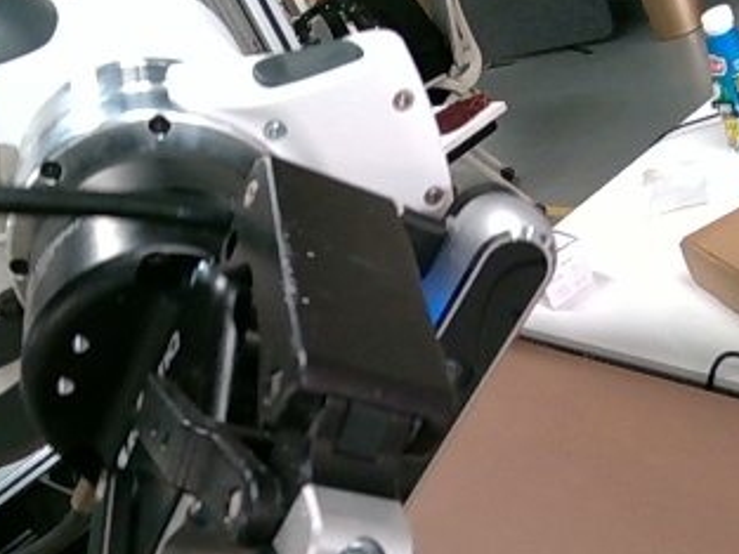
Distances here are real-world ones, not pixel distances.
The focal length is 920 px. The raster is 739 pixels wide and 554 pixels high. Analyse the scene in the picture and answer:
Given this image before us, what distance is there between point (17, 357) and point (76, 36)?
10.1cm

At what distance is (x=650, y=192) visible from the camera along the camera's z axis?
1.381 metres

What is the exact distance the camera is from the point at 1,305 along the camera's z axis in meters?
0.279

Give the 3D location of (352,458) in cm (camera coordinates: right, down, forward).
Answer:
(-0.3, 2.8, 13.9)

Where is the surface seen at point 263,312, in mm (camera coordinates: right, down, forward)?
(-17, 6, 151)

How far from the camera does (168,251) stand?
20.5 cm

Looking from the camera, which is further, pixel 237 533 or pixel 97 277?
pixel 97 277

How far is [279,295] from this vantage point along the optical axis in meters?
0.147

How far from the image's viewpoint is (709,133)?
57.74 inches

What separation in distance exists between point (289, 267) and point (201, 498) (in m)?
0.044

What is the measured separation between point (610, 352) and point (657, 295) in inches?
4.19

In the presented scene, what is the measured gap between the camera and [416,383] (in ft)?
0.459

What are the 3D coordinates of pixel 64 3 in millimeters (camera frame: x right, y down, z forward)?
(-95, -84, 295)

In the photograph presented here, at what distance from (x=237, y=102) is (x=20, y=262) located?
74mm

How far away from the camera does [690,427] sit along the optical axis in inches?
35.33

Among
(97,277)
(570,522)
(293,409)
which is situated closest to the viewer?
(293,409)

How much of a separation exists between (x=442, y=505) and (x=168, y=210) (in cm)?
82.6

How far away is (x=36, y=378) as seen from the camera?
0.219m

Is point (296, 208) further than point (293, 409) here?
Yes

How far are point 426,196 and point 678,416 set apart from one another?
29.77 inches

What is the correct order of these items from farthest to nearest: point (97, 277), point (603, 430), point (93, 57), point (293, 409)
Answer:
point (603, 430)
point (93, 57)
point (97, 277)
point (293, 409)

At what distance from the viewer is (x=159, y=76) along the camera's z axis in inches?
9.80

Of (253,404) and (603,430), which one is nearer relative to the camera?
(253,404)
